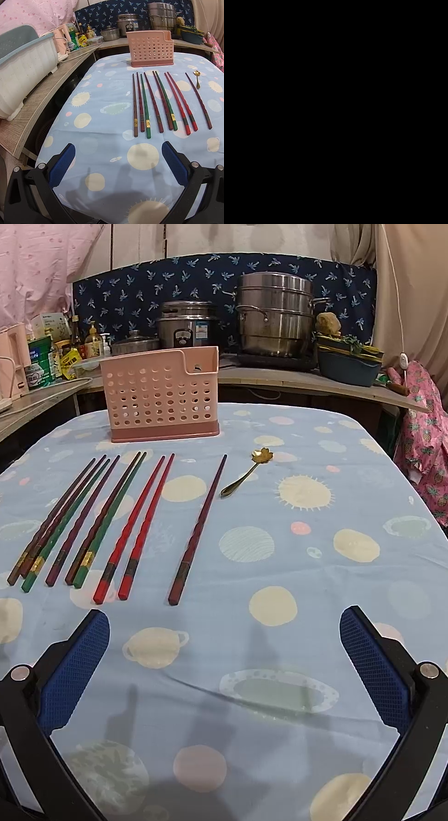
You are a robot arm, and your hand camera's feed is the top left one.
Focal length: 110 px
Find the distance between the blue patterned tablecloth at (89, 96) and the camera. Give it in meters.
Maybe 0.317 meters.
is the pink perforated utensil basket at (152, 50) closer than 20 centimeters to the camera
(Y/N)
N
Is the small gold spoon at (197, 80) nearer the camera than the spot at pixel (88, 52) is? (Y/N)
Y
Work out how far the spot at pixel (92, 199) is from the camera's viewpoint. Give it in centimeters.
Close to 12.6 centimeters.
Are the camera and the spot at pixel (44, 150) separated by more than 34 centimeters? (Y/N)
N
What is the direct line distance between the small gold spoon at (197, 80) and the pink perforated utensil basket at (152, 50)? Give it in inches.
I'd say 8.0 inches.
